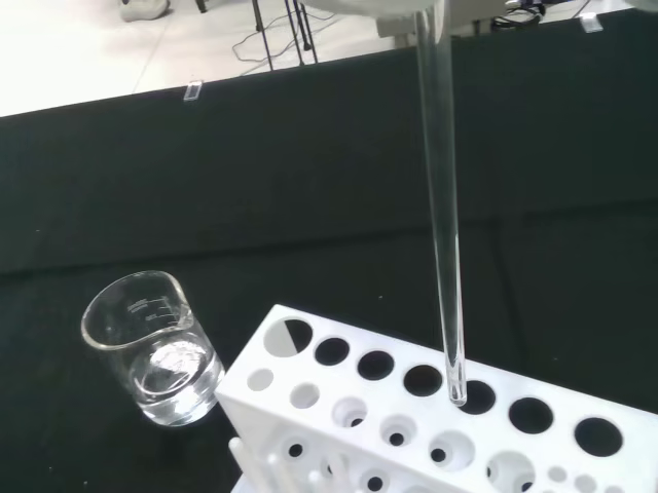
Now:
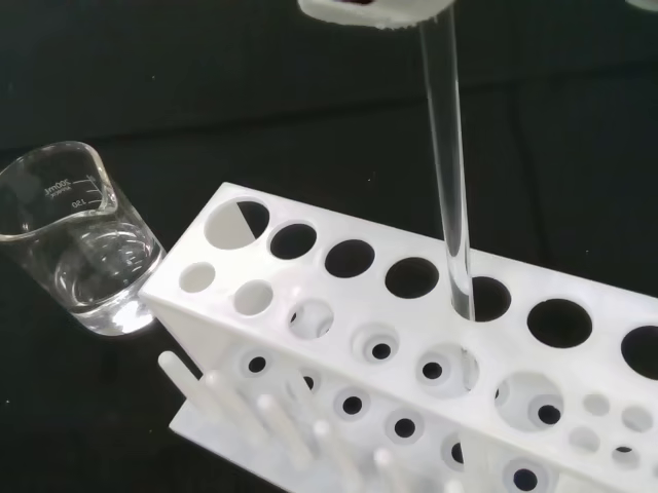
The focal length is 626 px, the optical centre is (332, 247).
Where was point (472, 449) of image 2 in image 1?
out of view
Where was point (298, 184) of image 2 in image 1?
[323, 299]
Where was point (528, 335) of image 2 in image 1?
[509, 424]
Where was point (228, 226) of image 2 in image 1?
[279, 338]
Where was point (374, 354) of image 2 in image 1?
[391, 442]
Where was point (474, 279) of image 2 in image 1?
[468, 382]
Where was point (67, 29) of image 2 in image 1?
[121, 162]
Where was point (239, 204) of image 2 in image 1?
[286, 322]
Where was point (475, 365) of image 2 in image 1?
[471, 447]
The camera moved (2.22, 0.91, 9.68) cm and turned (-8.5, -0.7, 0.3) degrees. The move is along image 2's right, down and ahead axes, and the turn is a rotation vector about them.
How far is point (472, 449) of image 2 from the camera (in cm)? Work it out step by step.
Match in image 1: out of view, so can't triangulate
Estimated depth ≈ 23.3 cm
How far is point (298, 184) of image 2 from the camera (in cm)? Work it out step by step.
Match in image 1: (323, 299)
Lens distortion: small
With the camera's turn undone = (323, 299) rotated by (8.5, 0.7, -0.3) degrees = (331, 206)
Shift in x = 331 − 298 = 33 px
Pixels from centre = 331 − 332 = -1 px
Depth = (focal length × move right − pixels from centre × move ahead) ÷ shift = (626 × 2.22 − (-1) × 9.68) ÷ 33 = (1389.72 − (-9.68)) ÷ 33 = 1399.4 ÷ 33 = 42.4 cm
